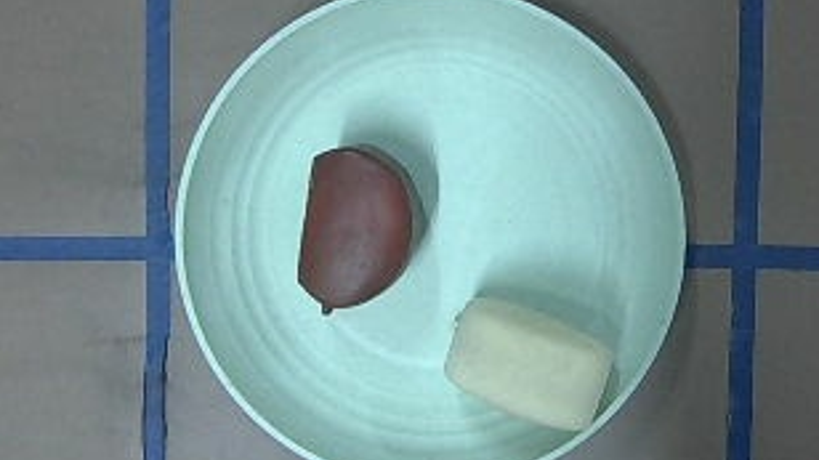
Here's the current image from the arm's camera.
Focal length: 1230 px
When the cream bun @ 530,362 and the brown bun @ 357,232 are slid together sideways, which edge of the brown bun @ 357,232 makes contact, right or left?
right
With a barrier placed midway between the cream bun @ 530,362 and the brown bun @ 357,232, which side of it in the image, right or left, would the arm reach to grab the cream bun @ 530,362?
right
